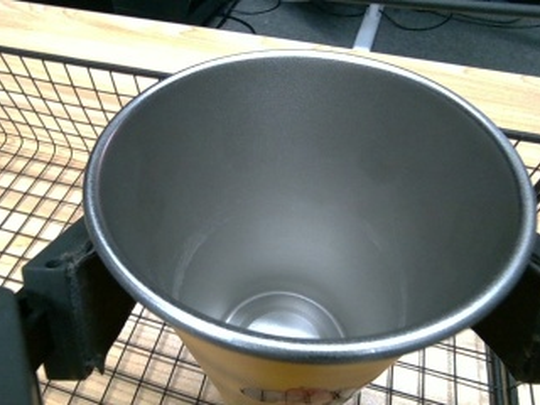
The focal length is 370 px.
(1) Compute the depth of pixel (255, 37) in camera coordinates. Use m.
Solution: 0.323 m
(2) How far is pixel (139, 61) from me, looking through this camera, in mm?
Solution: 302 mm
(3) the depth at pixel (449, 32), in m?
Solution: 1.486 m
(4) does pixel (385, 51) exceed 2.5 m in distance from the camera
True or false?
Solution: false
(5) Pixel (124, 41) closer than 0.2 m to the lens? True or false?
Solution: false
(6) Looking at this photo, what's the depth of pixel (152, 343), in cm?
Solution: 16.6 cm
